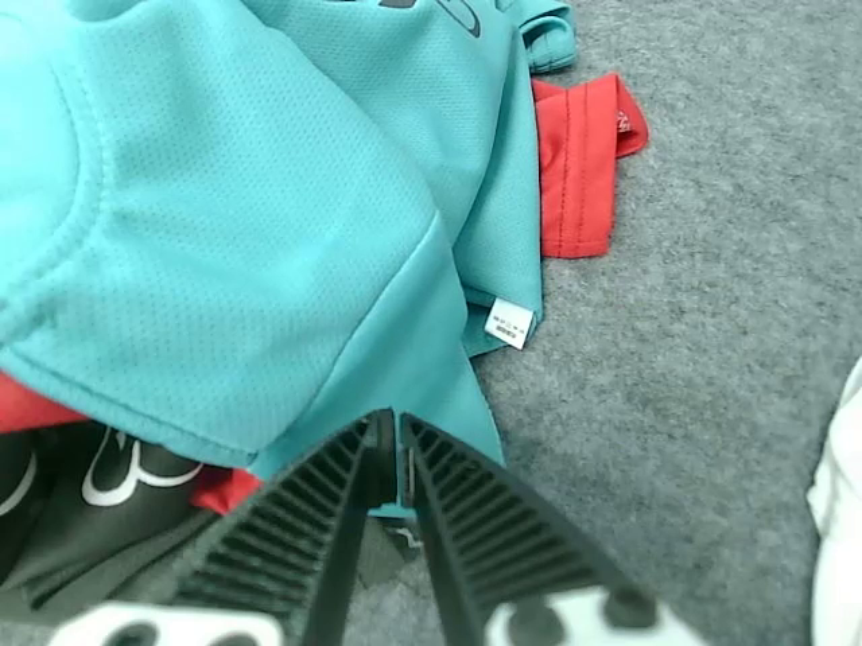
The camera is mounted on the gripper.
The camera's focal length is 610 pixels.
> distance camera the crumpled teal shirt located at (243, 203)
The distance between the camera and the crumpled teal shirt located at (243, 203) comes out to 120mm.
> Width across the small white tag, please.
Side to side, the width of the small white tag is about 14mm.
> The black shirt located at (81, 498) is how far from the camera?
The range from the camera to the black shirt located at (81, 498) is 140mm.
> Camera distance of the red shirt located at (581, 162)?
Relative to the camera, the red shirt located at (581, 162) sits at a depth of 210mm.
